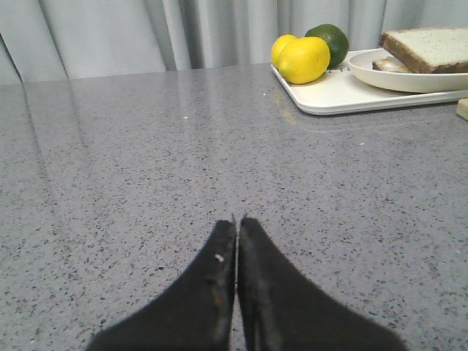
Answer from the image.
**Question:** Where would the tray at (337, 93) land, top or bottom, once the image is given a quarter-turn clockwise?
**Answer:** bottom

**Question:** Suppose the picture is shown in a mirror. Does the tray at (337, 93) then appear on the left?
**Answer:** yes

